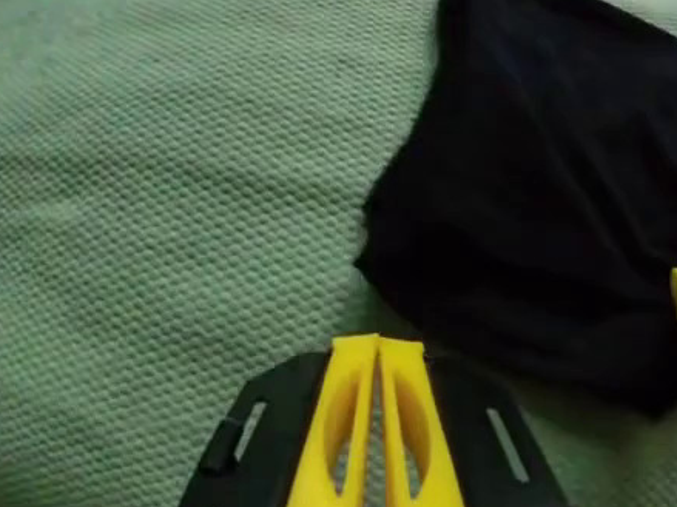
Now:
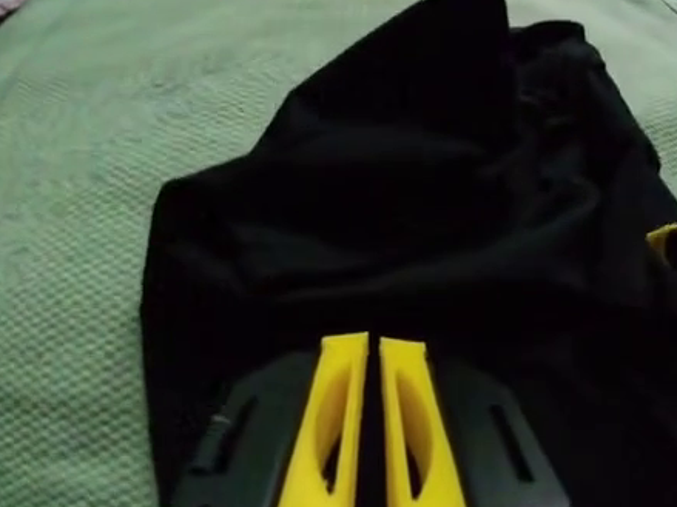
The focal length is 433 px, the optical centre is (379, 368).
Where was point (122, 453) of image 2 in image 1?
[88, 194]
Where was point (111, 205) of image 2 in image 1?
[126, 28]
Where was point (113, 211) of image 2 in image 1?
[127, 32]
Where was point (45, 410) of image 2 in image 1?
[39, 166]
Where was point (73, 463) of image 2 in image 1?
[49, 204]
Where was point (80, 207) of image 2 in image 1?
[103, 31]
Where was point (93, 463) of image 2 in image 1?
[64, 203]
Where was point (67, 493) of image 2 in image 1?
[38, 228]
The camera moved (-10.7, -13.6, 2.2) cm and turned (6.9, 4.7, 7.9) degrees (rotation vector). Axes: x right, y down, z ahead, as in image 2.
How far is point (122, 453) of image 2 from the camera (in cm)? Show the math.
Match in image 1: (88, 194)
Lens distortion: too large to triangulate
Estimated depth ≈ 27.5 cm
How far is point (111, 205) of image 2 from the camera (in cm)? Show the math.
Match in image 1: (126, 28)
Lens distortion: too large to triangulate
Estimated depth ≈ 31.6 cm
